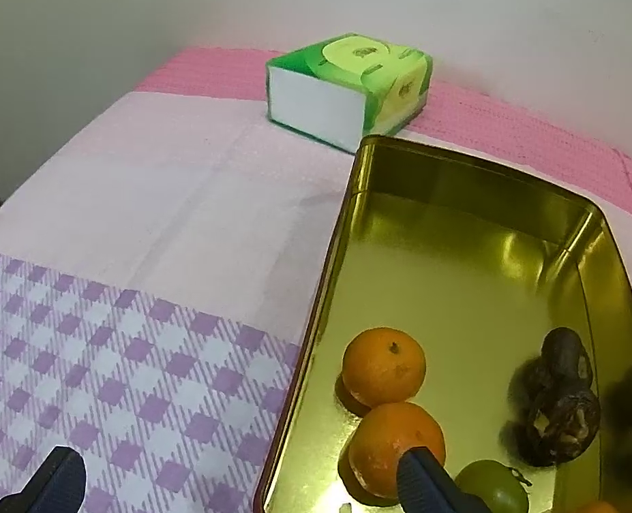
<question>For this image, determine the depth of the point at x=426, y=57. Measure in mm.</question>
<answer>approximately 362 mm</answer>
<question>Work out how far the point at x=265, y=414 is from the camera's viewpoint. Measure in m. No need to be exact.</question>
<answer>approximately 0.18 m</answer>
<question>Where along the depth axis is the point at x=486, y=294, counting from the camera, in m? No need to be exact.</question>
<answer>approximately 0.24 m</answer>
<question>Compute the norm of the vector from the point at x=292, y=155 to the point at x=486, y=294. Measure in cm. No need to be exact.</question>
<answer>approximately 18 cm</answer>
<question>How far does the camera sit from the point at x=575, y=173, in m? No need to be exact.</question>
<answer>approximately 0.37 m</answer>
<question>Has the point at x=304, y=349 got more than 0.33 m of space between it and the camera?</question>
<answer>no</answer>
